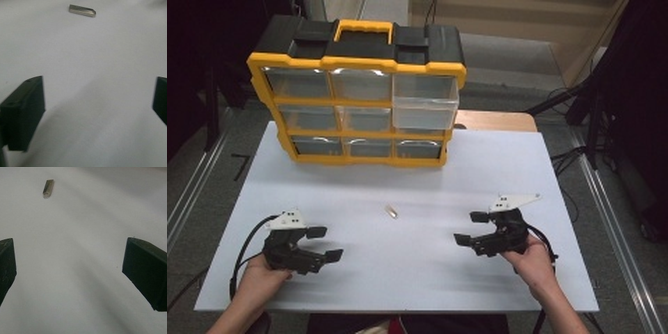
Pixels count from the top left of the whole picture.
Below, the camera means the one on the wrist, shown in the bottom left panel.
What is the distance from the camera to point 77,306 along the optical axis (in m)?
0.147

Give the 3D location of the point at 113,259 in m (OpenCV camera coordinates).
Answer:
(0.031, 0.009, 0.169)

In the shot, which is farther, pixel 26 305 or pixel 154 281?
pixel 26 305

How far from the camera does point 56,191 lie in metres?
0.237

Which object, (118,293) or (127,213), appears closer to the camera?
(118,293)

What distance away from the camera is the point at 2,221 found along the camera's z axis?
21.8cm

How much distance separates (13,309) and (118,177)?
0.227 meters

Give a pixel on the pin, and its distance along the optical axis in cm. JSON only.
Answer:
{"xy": [48, 187], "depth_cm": 23.8}

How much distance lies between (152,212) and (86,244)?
0.288 feet

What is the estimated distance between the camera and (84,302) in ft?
0.488

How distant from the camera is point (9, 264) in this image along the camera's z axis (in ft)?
0.276

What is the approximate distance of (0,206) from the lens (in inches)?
9.31

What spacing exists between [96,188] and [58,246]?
0.354 feet

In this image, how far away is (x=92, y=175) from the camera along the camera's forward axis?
24.4 cm

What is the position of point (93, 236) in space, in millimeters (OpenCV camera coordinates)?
(11, -17, 187)

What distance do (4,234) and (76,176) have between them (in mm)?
148

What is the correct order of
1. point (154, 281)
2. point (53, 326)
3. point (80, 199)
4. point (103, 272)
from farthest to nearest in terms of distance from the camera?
1. point (80, 199)
2. point (103, 272)
3. point (53, 326)
4. point (154, 281)

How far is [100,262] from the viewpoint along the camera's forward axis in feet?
0.554
